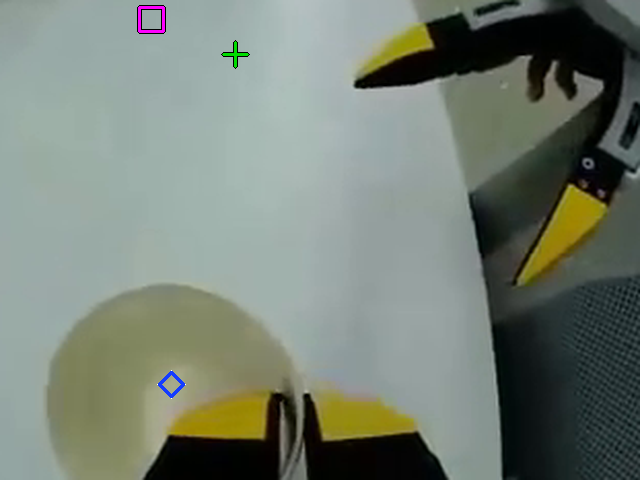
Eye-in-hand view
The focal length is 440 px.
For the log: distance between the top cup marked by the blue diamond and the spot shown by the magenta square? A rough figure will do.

39cm

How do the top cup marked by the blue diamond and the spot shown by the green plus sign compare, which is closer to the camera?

The top cup marked by the blue diamond

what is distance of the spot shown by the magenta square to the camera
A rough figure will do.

38cm

